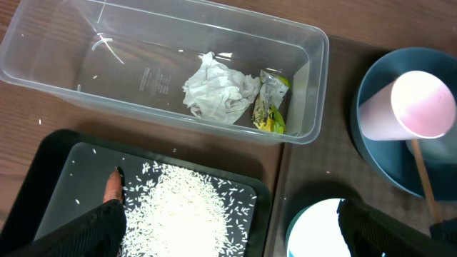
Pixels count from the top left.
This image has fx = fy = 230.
Would nudging the pink cup a little to the right in the camera's view make the gap between the pink cup and the gripper smaller or larger? larger
Measuring sideways from the pink cup, which edge of the frame, right or left, could a ruler reach only in the longest distance? left
Imagine arms parked at each side of the frame. Which arm, left or right, would need to stretch less to reach the black tray at column 66, row 143? left
